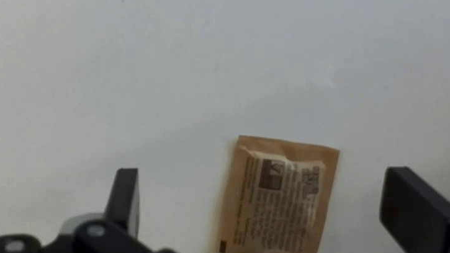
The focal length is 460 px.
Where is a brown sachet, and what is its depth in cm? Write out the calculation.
Location: (278, 190)
Opposite edges: (225, 190), (326, 210)
Apparent span = sqrt((326 - 225)^2 + (210 - 190)^2) = 103 px
Physical span: about 5.2 cm
Depth = focal length * physical span / apparent span = 460 * 5.2 / 103 = 23.2 cm
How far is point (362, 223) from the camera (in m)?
0.234
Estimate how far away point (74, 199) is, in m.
0.228
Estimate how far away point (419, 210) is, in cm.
13.5
